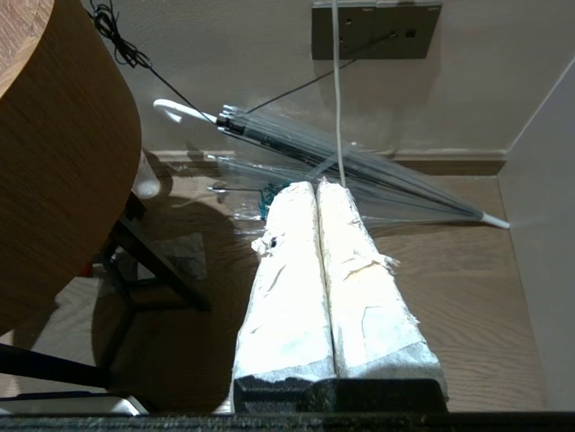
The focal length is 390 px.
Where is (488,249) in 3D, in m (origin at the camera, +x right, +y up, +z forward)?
(0.404, -0.067, 0.780)

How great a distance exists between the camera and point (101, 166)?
0.320 metres

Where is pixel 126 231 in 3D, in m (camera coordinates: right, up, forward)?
(-0.177, -0.017, 0.419)

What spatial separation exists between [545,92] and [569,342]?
1.352ft

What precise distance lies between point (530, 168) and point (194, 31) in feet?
2.077

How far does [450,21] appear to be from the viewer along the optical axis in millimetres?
544

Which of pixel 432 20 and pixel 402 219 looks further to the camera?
pixel 402 219

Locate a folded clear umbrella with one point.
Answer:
(351, 162)

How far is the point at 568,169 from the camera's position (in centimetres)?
60.5

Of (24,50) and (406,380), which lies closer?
(406,380)

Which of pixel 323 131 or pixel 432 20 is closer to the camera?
pixel 432 20

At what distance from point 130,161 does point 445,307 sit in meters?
0.638

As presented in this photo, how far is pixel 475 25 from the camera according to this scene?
1.802ft

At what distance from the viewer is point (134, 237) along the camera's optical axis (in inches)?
17.13

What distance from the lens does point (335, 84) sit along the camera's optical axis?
65.6 centimetres

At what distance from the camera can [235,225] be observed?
0.853m

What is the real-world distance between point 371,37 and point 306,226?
55.1 cm

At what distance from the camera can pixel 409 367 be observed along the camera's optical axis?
0.069m
